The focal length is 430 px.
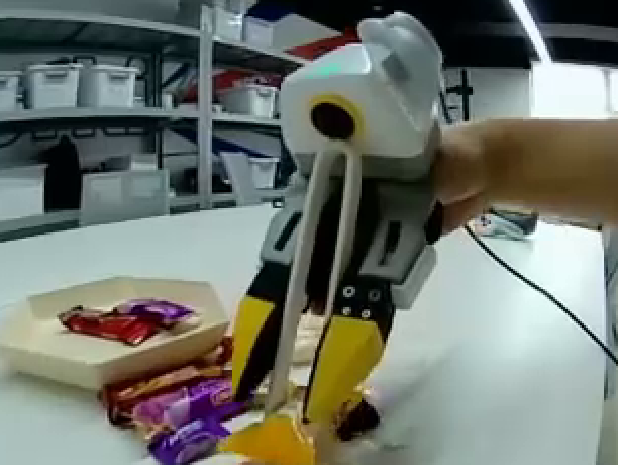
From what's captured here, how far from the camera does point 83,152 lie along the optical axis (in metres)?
2.573

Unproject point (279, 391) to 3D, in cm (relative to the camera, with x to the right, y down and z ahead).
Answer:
(-1.4, 7.8, 20.1)

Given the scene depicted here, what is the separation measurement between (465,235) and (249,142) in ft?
9.380

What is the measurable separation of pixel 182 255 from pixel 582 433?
0.648 meters

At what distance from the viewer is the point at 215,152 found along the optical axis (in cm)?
324.9

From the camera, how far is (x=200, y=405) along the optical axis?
22.8 centimetres

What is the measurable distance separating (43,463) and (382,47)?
28.0 centimetres

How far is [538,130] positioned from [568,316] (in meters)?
0.303

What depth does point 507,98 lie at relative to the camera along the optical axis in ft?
16.345

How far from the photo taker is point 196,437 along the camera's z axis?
0.665 feet

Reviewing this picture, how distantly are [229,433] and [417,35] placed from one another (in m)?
0.232

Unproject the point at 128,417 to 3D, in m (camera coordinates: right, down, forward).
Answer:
(-0.106, 0.106, 0.218)

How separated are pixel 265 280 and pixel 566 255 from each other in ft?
3.057

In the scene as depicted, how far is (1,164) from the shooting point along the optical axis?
6.850ft

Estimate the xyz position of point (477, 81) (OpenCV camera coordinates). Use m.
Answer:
(2.250, -2.075, 5.188)

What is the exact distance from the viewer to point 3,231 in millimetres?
1735

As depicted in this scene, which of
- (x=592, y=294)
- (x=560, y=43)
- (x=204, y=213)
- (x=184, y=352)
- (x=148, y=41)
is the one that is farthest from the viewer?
(x=560, y=43)

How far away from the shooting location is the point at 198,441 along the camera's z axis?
0.201 metres

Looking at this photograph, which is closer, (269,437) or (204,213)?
(269,437)

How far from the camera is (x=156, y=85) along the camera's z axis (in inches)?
117.25

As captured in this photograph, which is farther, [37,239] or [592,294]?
[37,239]

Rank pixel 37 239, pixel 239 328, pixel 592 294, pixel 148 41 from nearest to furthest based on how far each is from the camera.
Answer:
pixel 239 328 < pixel 592 294 < pixel 37 239 < pixel 148 41

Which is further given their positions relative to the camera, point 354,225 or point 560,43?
point 560,43
